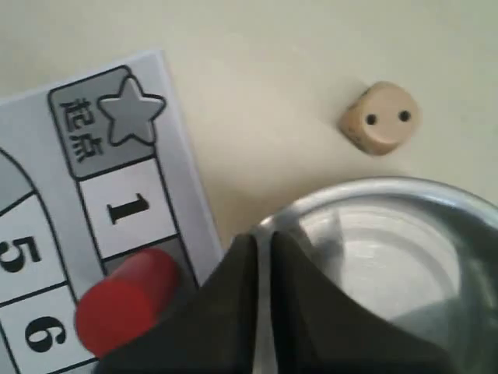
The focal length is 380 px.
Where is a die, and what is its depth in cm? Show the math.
Location: (380, 118)
Edges: (355, 145), (408, 93)
Apparent span = sqrt((408 - 355)^2 + (145 - 93)^2) = 74 px
Physical span ≈ 3.7 cm
Depth = focal length * physical span / apparent span = 380 * 3.7 / 74 = 19.0 cm
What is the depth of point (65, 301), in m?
0.219
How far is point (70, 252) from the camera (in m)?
0.218
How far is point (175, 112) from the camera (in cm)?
21.5
